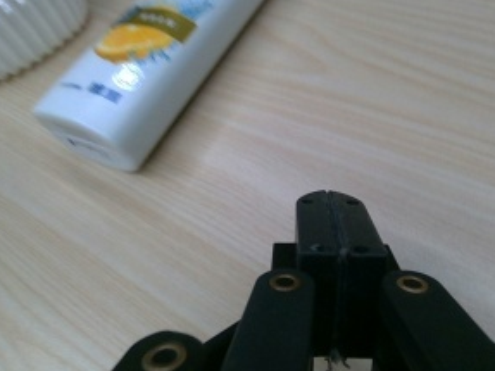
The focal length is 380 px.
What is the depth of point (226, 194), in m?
0.159
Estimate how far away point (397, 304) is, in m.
0.064
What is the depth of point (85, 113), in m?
0.145
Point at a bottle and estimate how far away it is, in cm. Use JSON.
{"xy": [111, 107], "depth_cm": 14.7}
